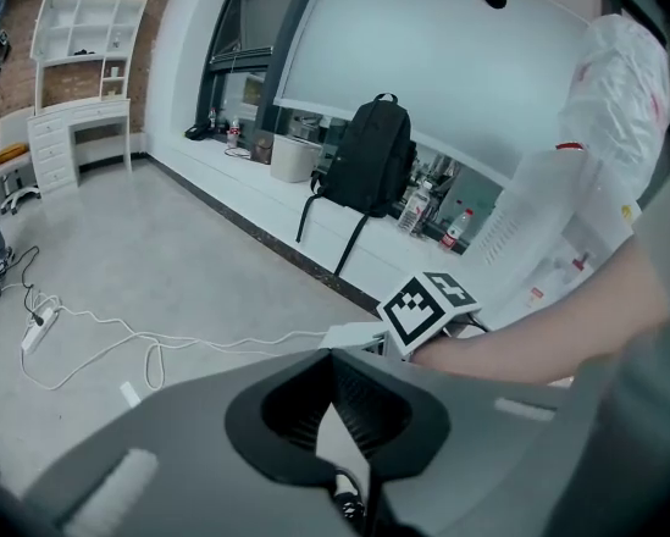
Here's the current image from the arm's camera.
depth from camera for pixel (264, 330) 662 mm
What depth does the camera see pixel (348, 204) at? 768 mm
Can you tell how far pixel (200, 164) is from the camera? 1009 mm
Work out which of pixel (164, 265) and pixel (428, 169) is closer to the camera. Pixel (164, 265)
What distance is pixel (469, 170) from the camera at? 753 mm
